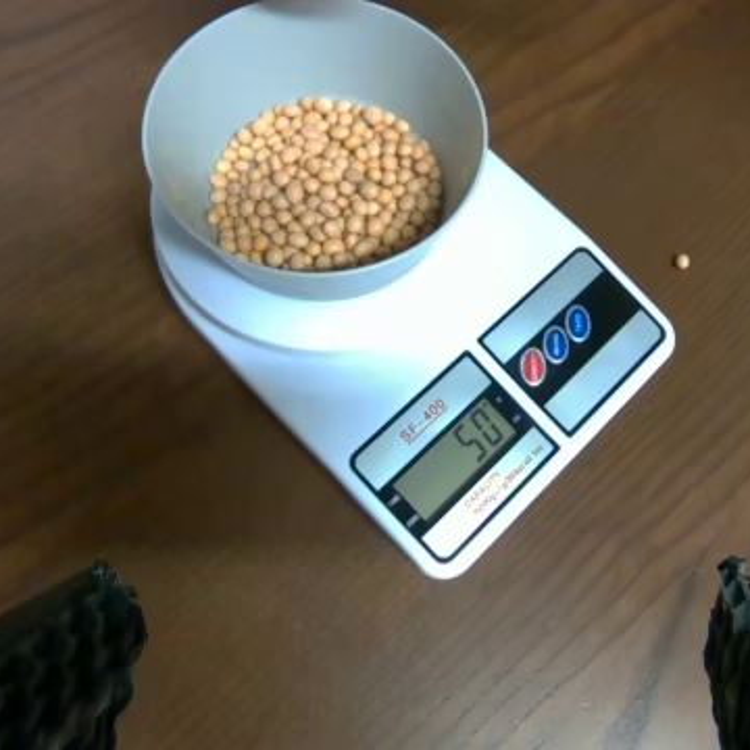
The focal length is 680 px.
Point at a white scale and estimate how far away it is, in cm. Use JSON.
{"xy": [446, 382], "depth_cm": 27.6}
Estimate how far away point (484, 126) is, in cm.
24.4
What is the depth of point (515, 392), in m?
0.280
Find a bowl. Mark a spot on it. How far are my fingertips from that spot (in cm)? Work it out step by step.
Where the fingertips would meet: pixel (424, 615), depth ≈ 9.5 cm
Bowl: pixel (288, 51), depth ≈ 27.2 cm
Ahead = object depth - fingertip depth = 27.2 - 9.5 = 17.7 cm
Right of the fingertips ≈ -5.7 cm
Down from the fingertips ≈ -16.5 cm
Distance = sqrt(ahead^2 + right^2 + down^2) = sqrt(17.7^2 + (-5.7)^2 + (-16.5)^2) = 24.9 cm
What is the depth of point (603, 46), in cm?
36.9
